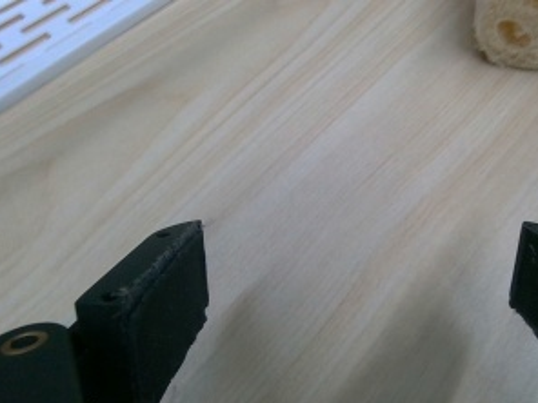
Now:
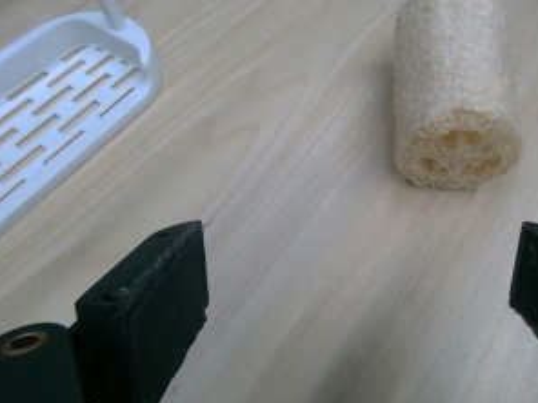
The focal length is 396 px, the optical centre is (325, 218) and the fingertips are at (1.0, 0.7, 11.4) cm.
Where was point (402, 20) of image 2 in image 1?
out of view
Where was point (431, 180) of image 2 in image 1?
[508, 54]
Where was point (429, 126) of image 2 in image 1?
out of view
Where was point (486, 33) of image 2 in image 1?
out of view
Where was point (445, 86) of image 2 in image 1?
out of view
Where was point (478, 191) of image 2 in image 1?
out of view
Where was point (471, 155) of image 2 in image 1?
out of view
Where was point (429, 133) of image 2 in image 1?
out of view
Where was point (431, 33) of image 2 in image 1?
out of view
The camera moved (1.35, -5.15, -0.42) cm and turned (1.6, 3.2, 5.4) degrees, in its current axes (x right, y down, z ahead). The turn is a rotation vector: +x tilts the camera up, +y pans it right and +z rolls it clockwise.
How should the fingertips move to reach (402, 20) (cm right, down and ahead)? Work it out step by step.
Match in image 1: out of view, so can't triangulate
Estimated depth ≈ 17.4 cm
Right of the camera = (x - centre x) · depth / focal length = (402 - 325) · 17.4 / 396 = 3.4 cm
Down from the camera = (y - centre y) · depth / focal length = (20 - 218) · 17.4 / 396 = -8.7 cm
From the fingertips = (right, down, depth) - fingertips = (3.4, -8.7, 17.4) - (1.0, 0.7, 11.4) = (2.4, -9.4, 6.0) cm
Between the fingers? no
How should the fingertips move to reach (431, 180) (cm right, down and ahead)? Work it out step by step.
Match in image 1: (508, 54)
Lens distortion: small
Corrected for the turn = (508, 54) rotated by (-1.6, -3.2, -5.4) degrees = (465, 55)
Shift in y = 55 - 180 = -125 px
Pixels from centre = 55 - 218 = -163 px
Depth = (focal length · move down - pixels from centre · move ahead) / shift = (396 · (-5.15) - (-163) · (-0.42)) / (-125) = (-2039.4 - 68.46) / (-125) = -2107.86 / (-125) = 16.9 cm
Right of the camera = (x - centre x) · depth / focal length = (431 - 325) · 16.9 / 396 = 4.5 cm
Down from the camera = (y - centre y) · depth / focal length = (180 - 218) · 16.9 / 396 = -1.6 cm
From the fingertips = (right, down, depth) - fingertips = (4.5, -1.6, 16.9) - (1.0, 0.7, 11.4) = (3.5, -2.3, 5.5) cm
Between the fingers? no
